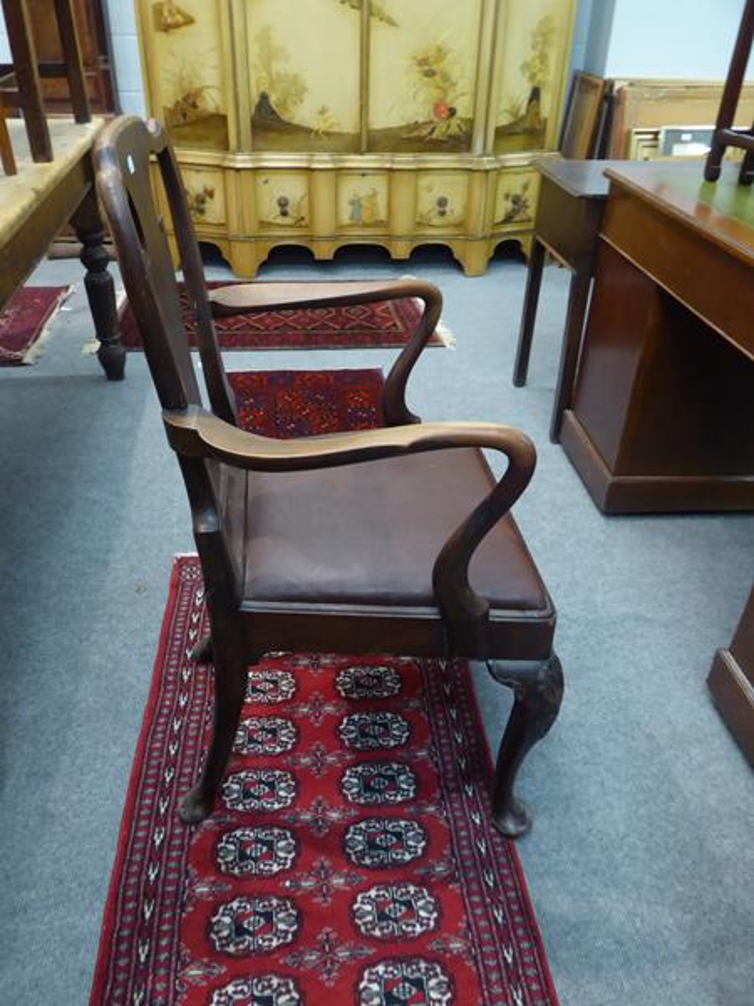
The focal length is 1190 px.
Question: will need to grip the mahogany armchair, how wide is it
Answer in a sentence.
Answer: In reality, the mahogany armchair is 0.50 m wide.

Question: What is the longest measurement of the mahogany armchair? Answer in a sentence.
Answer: Physically, the mahogany armchair is about 1.20 m in length.

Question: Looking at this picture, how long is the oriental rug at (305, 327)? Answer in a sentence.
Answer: Lengthwise, the oriental rug at (305, 327) comes in at around 1.08 m.

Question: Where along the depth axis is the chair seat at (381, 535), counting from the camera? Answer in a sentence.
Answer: The distance from the camera to the chair seat at (381, 535) is 1.86 m.

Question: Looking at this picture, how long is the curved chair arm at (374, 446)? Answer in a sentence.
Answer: Physically, the curved chair arm at (374, 446) is about 0.49 m in length.

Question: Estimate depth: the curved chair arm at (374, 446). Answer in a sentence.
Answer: The depth of the curved chair arm at (374, 446) is 1.62 m.

